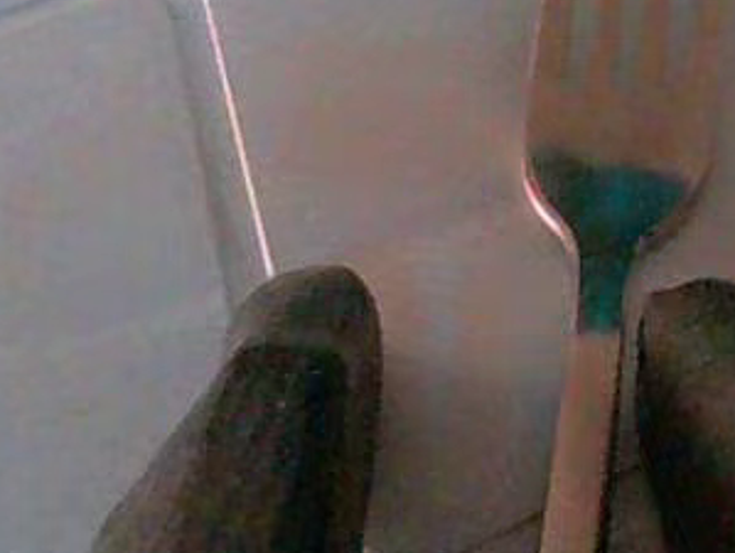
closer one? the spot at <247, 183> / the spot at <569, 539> the spot at <569, 539>
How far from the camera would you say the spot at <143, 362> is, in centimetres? around 11.4 cm
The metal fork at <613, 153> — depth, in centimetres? around 12.0 cm
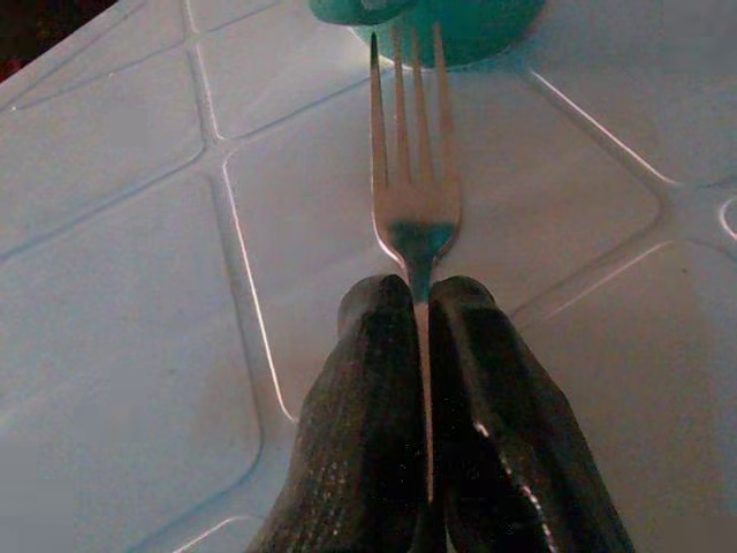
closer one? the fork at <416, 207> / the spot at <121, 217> the fork at <416, 207>
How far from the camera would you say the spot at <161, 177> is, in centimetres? around 14.8 cm
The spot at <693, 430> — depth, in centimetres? around 8.5 cm
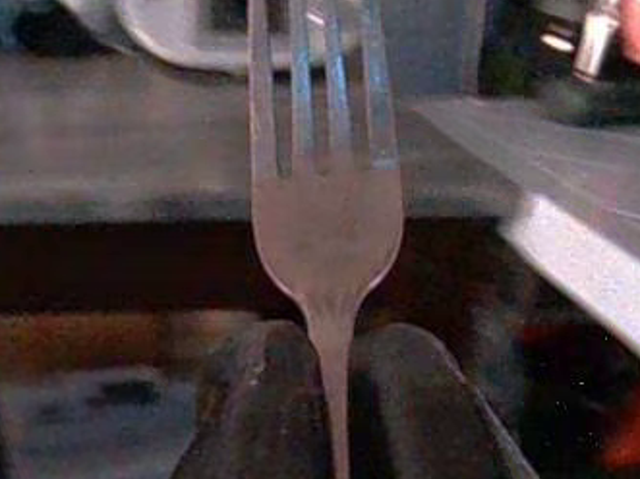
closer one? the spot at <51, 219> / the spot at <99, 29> the spot at <51, 219>
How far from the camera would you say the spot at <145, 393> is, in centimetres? around 98.4 cm
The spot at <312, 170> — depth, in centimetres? around 12.1 cm
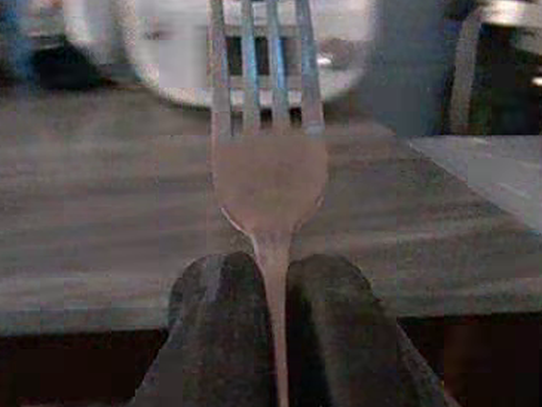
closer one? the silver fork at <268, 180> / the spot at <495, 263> the silver fork at <268, 180>
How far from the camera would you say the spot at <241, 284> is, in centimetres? around 8.2 cm
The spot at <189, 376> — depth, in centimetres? around 6.4 cm
